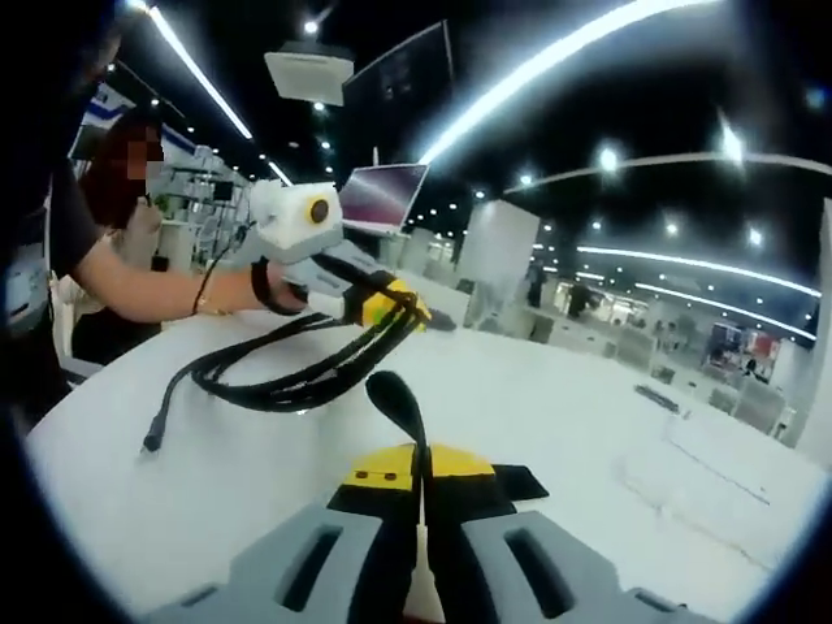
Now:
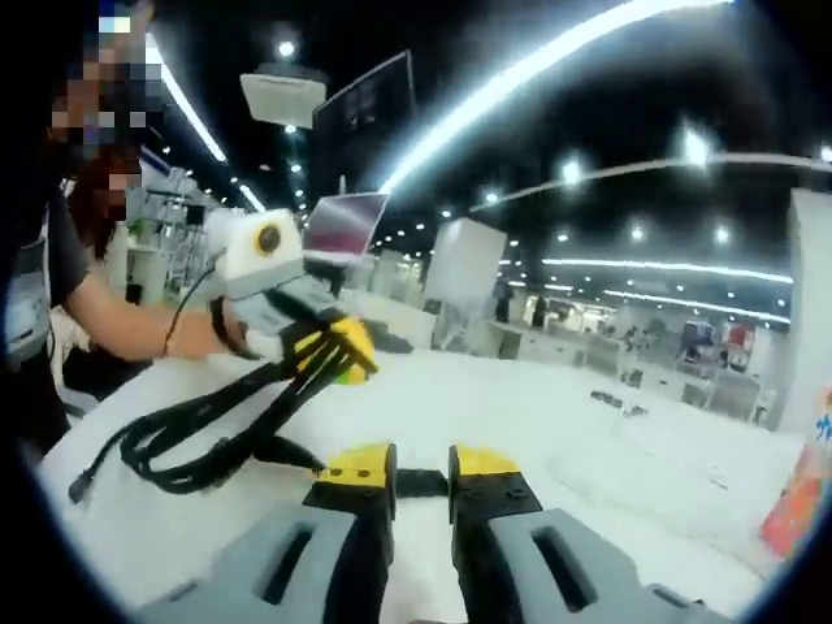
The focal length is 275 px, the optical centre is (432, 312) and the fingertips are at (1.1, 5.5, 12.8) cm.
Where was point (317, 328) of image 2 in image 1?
[375, 289]
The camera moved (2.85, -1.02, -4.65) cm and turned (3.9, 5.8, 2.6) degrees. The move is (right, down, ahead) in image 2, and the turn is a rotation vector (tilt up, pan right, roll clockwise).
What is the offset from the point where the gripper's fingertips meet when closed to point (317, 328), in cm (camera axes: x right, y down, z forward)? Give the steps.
In image 1: (375, 289)
Lens distortion: too large to triangulate
Estimated depth ≈ 19.4 cm
Right of the camera ≈ -8.6 cm
Down from the camera ≈ 1.2 cm
From the fingertips = (right, down, depth) - fingertips = (-8.6, 1.2, 19.4) - (1.1, 5.5, 12.8) = (-9.7, -4.3, 6.6) cm
Between the fingers? no
